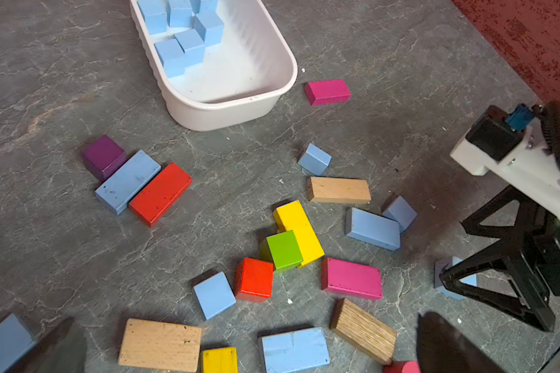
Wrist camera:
Q: If the blue block at (3, 346) must end up exactly halfway across the photo, which way does it travel, right or left?
A: Right
Q: If a sheet slid horizontally across the camera's lens and covered the blue cube at (153, 7) before the pink block at (346, 277), which side did it come in from, left or right?
A: Left
Q: From the camera, which is not to the left of the other, the blue block at (3, 346) or the blue cube at (153, 7)?
A: The blue cube
Q: With y measured downward from the top of the image, whose center has the lower y number, the pink block at (346, 277) or the blue cube at (153, 7)?
A: The blue cube
